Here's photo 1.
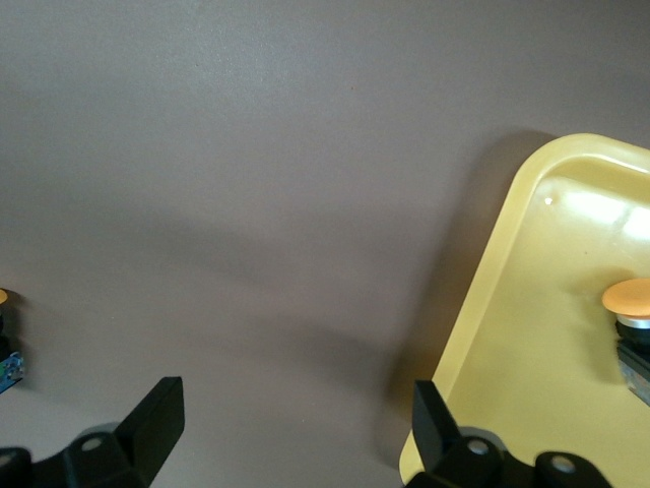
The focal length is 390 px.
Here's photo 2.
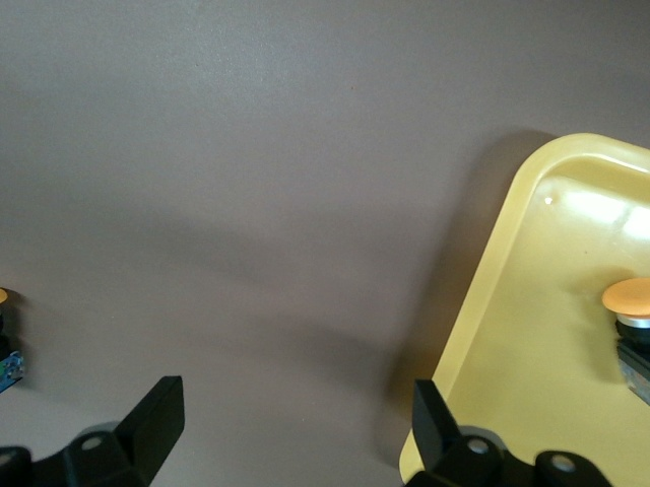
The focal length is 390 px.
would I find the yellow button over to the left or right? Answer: right
